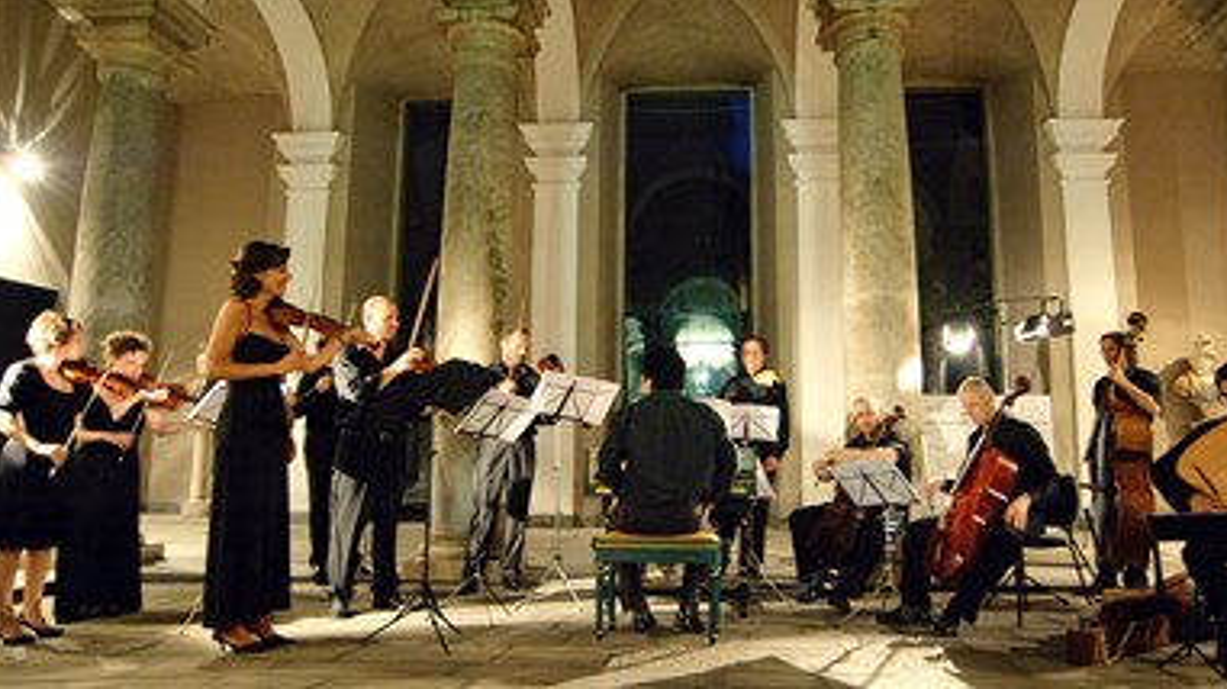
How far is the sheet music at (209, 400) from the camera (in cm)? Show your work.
Edges: (226, 381), (195, 425)
Real span ~ 29.7 cm
Span in pixels = sqrt((226 - 195)**2 + (425 - 381)**2) = 54 px
Focal length ~ 950 px
Distance = focal length * real span / span in pixels = 950 * 29.7 / 54 = 522.5 cm
